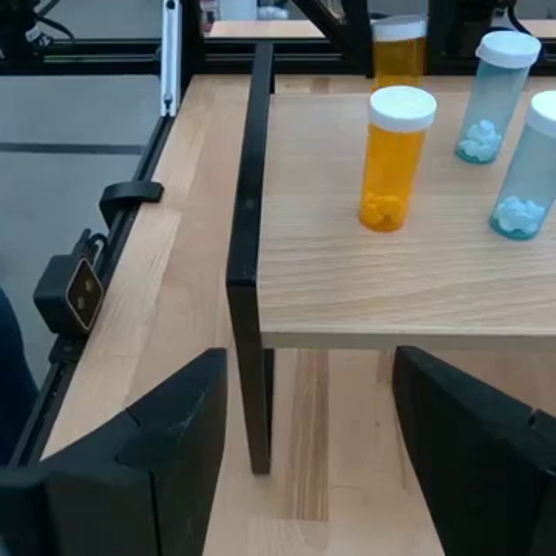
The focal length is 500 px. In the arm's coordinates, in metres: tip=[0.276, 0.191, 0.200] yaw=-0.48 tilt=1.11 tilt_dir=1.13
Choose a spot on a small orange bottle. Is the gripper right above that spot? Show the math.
Small orange bottle: pixel (402, 105)
Spot straight below the gripper: below the picture
Offset right in the picture ≈ 0.044 m
Offset up in the picture ≈ 0.126 m
Picture right, in the arm's axes = (cos(yaw), sin(yaw)) = (cos(-0.48), sin(-0.48)) = (0.887, -0.462)
Picture up, in the arm's axes = (-sin(yaw), cos(yaw)) = (0.462, 0.887)
Move = offset right · picture right + offset up · picture up = 0.044 · (0.887, -0.462) + 0.126 · (0.462, 0.887) = (0.097, 0.091) m
New position = tip + move = (0.276, 0.191) + (0.097, 0.091) = (0.373, 0.282) m
Length of the move = √(0.097² + 0.091²) = 0.133 m
Lined up (within 0.02 m)? 0.133 ≥ 0.02, so no
